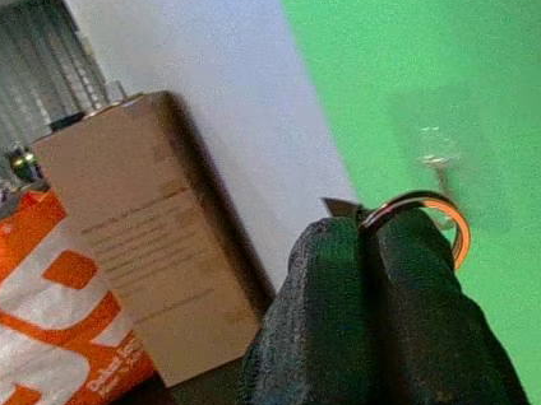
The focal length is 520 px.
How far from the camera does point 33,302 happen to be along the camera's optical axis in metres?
0.74

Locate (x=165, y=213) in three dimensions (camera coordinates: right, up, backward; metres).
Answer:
(-0.136, -0.013, -0.686)

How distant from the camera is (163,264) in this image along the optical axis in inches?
27.70

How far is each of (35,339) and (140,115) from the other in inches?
13.57

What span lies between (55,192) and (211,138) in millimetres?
230

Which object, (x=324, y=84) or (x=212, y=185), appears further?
(x=212, y=185)

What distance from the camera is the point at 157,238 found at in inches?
27.38

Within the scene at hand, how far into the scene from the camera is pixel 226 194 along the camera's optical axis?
0.71m

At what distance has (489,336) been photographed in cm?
6.3

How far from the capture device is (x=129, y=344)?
29.98 inches

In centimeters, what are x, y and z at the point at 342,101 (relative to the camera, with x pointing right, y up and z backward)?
(3.1, 4.4, -21.9)

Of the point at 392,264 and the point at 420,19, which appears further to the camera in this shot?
the point at 420,19

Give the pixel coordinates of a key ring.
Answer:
(431, 215)

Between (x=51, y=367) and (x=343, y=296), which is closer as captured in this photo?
(x=343, y=296)

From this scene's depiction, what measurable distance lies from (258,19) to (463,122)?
0.17 meters

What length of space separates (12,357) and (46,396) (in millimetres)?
72

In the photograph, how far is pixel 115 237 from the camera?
70.3 cm

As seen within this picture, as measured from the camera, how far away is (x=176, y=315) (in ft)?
2.37
